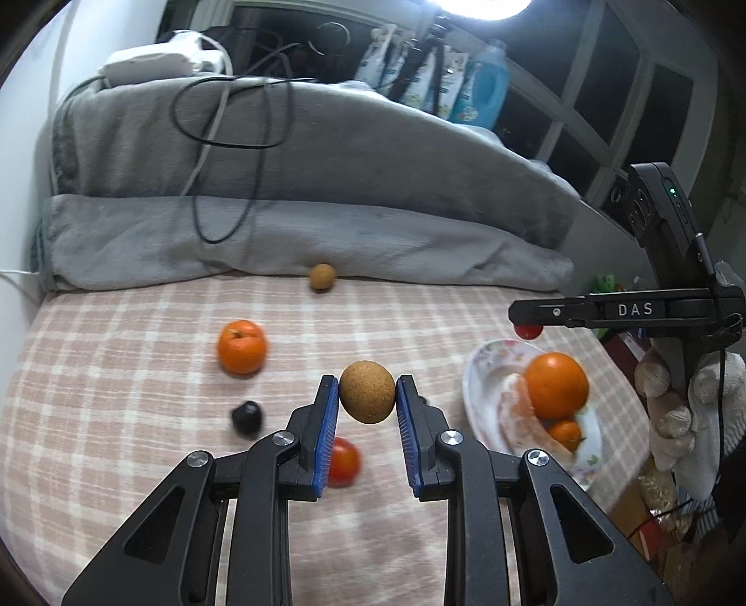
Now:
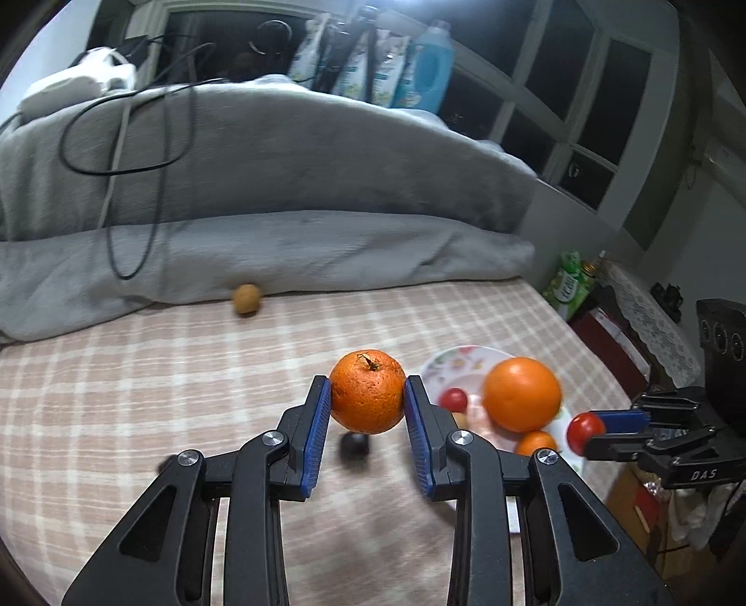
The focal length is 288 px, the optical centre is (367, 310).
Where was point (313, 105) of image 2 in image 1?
[395, 114]
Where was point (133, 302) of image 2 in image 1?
[211, 267]
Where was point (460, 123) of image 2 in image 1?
[508, 138]
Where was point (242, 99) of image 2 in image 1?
[335, 100]
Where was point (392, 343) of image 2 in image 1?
[447, 331]
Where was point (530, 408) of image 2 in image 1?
[563, 396]
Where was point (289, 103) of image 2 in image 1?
[375, 110]
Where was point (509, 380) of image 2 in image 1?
[546, 370]
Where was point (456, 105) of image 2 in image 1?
[506, 121]
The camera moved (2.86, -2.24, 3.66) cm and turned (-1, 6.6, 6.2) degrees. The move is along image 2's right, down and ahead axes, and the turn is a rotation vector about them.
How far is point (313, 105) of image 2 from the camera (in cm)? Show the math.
Match in image 1: (395, 114)
Lens distortion: too large to triangulate
Estimated depth ≈ 21.8 cm
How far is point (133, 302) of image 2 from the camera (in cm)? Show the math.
Match in image 1: (211, 267)
Lens distortion: too large to triangulate
Estimated depth ≈ 20.6 cm
